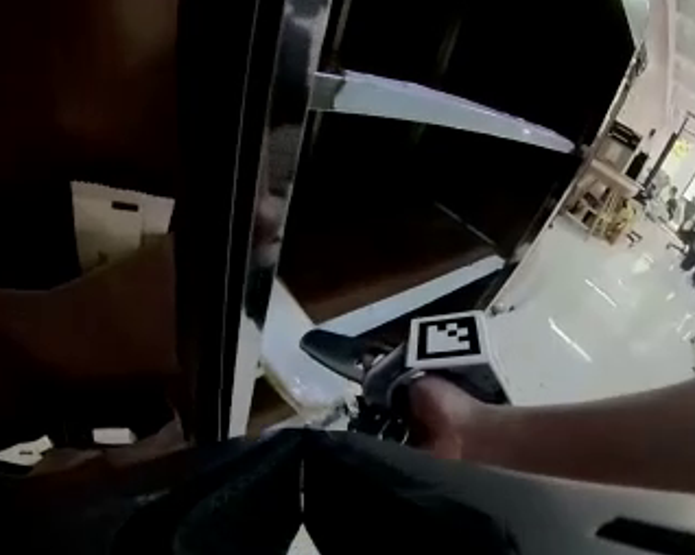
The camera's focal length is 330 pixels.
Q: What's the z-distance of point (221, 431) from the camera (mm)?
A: 313 millimeters
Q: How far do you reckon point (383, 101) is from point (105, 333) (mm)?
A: 253 millimeters
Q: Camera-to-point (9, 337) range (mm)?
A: 130 millimeters
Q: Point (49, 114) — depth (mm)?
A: 91 millimeters
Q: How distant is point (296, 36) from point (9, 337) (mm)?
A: 224 millimeters
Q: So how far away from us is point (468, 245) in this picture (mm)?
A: 762 millimeters
